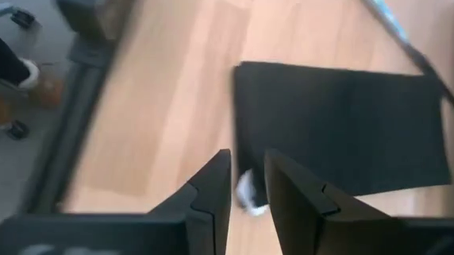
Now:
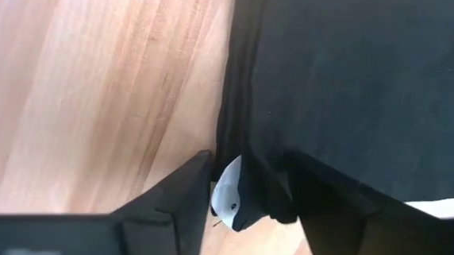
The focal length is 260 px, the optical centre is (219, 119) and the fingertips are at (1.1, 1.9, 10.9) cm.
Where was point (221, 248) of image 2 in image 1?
[251, 236]
